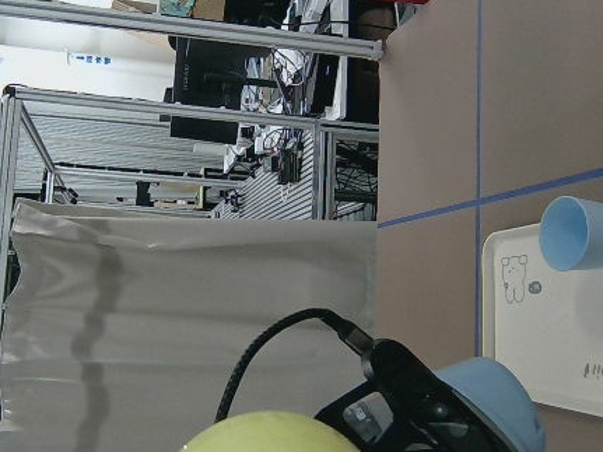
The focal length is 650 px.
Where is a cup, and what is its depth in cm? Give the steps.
Pixel: (584, 234)
Edges: (593, 202), (593, 267)
Size in pixels = 267 - 202 = 65 px
True size: about 6.5 cm
Distance from the camera = focal length * true size / size in pixels = 650 * 6.5 / 65 = 65.0 cm
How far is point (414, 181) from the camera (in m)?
1.210
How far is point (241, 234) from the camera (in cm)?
189.6
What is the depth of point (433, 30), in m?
1.174
